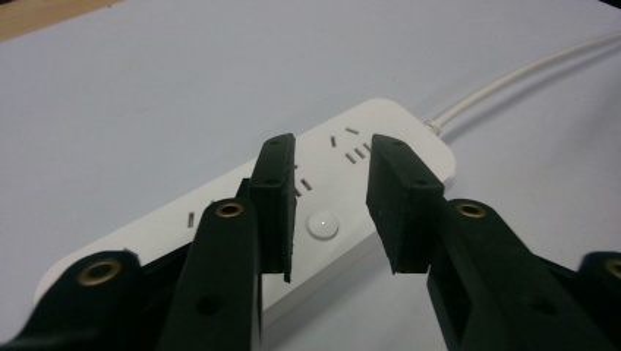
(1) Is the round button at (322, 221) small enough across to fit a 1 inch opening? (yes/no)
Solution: Yes
